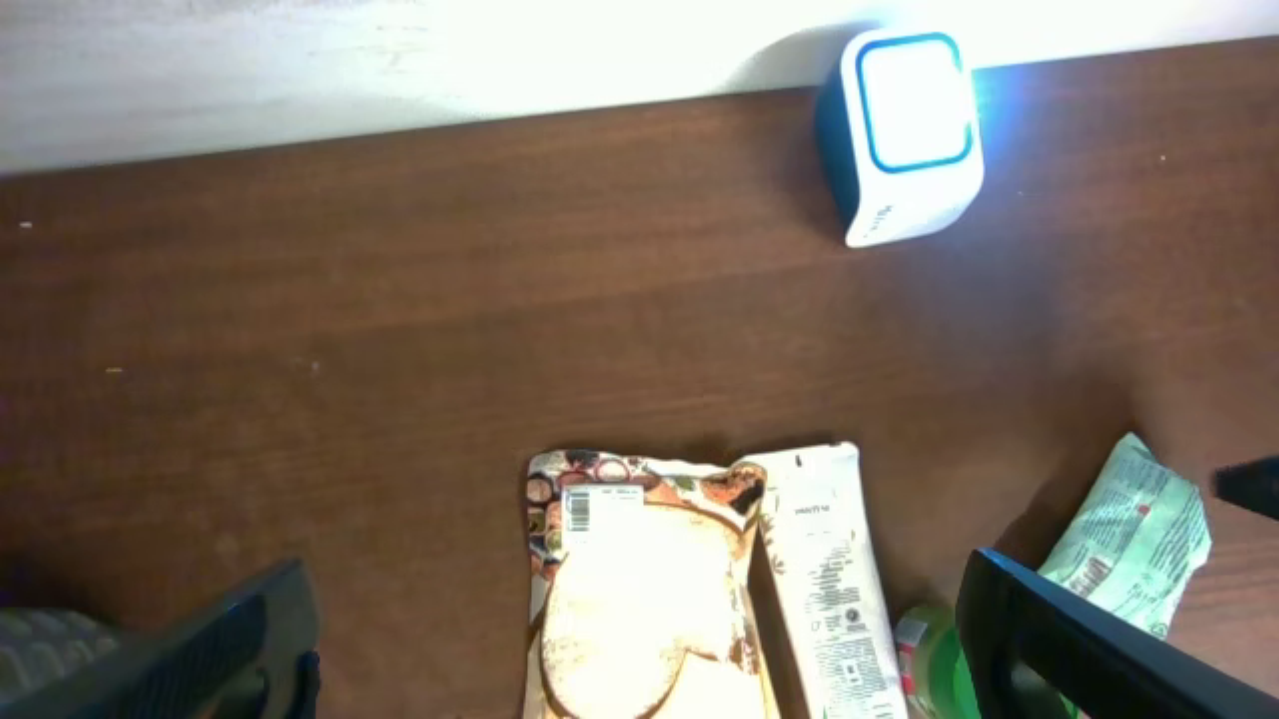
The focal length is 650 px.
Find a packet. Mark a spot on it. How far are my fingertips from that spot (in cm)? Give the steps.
Where the fingertips would meet: pixel (637, 590), depth ≈ 9.5 cm
Packet: pixel (642, 522), depth ≈ 39.3 cm
Forward = object depth - fingertip depth = 39.3 - 9.5 = 29.8 cm
Right of the fingertips ≈ 0.0 cm
Down from the fingertips ≈ 6.4 cm
Distance = √(forward² + right² + down²) = √(29.8² + 0.0² + 6.4²) = 30.5 cm
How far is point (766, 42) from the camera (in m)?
0.458
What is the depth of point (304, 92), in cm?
42.9
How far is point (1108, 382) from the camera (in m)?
0.461
